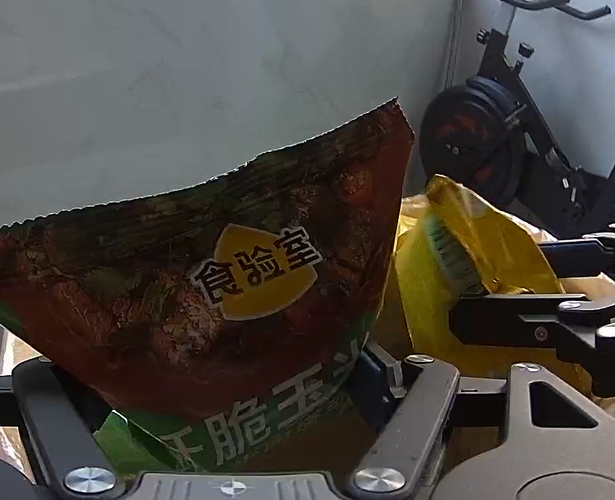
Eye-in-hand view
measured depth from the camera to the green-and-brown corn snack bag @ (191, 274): 10 cm
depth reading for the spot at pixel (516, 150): 150 cm
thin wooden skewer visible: no
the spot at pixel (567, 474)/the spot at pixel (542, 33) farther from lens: the spot at pixel (542, 33)
